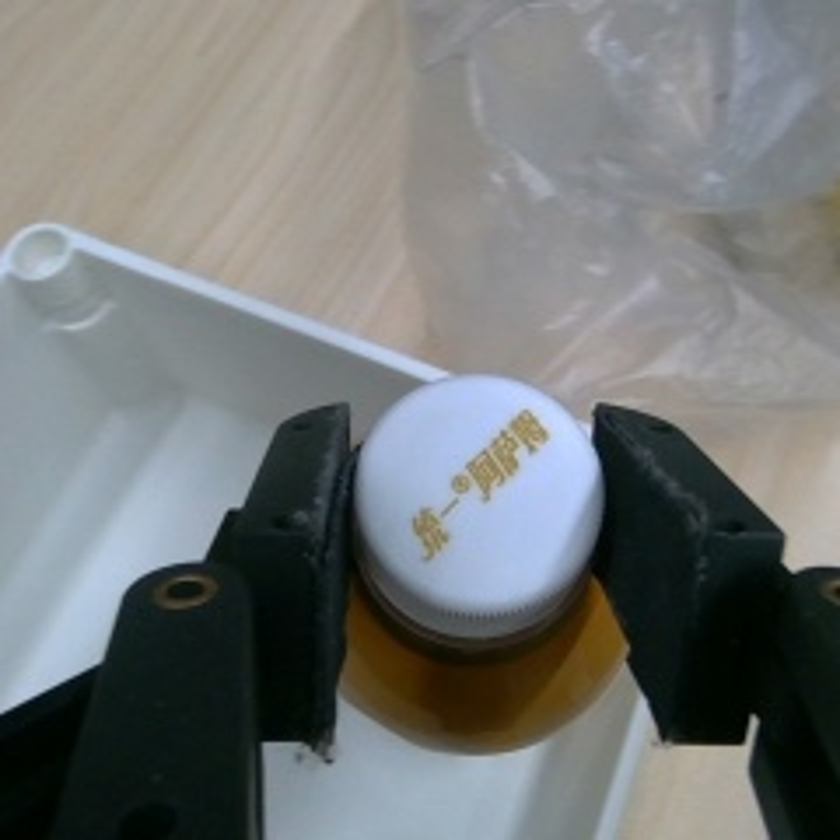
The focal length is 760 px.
Prompt: If this photo were flipped upside down, would the white cap at <481, 470> appear below the bottle at <484, 635>?
Response: yes

Prompt: Want the plastic bag at <698, 236> closer to the image centre? Push it from which side, right or left?
Response: right

